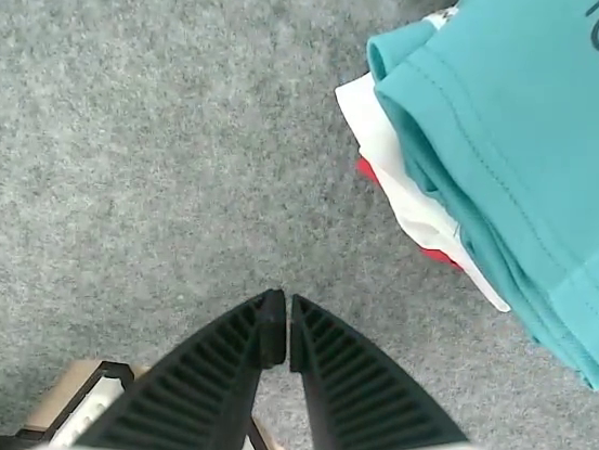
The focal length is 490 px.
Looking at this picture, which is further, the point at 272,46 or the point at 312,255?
the point at 312,255

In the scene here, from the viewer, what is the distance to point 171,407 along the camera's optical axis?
90 mm

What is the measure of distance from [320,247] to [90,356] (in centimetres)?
13.3

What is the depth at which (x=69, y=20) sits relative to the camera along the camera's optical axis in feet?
0.679

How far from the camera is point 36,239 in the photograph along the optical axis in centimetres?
23.9

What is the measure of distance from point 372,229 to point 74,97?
14.6cm

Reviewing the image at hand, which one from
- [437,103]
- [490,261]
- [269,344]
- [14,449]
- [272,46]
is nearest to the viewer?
[269,344]

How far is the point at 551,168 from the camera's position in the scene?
15.5 cm

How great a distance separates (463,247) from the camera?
18.8 centimetres

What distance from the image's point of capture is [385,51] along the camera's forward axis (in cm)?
14.9

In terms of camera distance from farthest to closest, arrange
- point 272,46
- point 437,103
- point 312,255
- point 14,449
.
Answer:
point 14,449 → point 312,255 → point 272,46 → point 437,103

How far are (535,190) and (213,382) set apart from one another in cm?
11.7

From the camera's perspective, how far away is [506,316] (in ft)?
0.830

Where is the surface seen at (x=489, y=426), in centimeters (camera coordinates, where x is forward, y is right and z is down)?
(27.5, 10.8, 11.5)

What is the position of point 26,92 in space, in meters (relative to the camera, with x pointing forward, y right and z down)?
(0.217, -0.118, -0.057)

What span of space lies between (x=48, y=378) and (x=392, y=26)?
246mm

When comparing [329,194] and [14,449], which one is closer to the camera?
[329,194]

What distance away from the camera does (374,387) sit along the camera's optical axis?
96 mm

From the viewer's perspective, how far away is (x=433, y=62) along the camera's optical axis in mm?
142

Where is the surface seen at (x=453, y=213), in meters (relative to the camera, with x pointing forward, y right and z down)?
(0.158, 0.050, -0.004)

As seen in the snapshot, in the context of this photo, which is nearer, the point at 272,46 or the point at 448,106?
the point at 448,106

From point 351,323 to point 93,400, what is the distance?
0.448 feet

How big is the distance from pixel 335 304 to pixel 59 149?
14.9 centimetres
